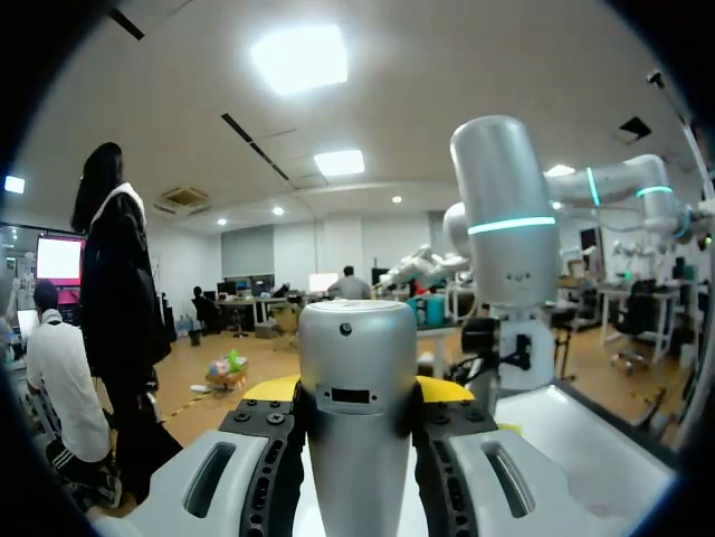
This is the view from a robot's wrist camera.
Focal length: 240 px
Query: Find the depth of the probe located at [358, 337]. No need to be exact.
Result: 0.08 m
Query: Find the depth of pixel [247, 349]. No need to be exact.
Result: 3.41 m
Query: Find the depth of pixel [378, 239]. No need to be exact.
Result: 4.78 m
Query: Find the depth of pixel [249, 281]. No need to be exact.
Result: 4.90 m
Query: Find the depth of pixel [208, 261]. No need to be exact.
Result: 4.81 m
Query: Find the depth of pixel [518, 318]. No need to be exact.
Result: 0.20 m
